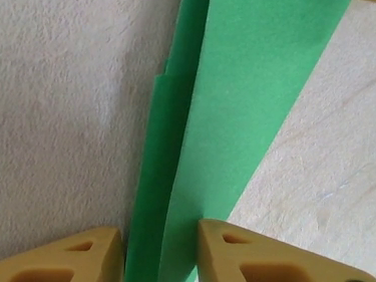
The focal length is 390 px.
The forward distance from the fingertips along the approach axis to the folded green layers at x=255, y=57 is 16mm.
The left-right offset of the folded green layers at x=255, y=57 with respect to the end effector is 23mm to the right.
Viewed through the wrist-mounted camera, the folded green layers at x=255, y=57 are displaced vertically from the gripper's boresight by 40mm up.
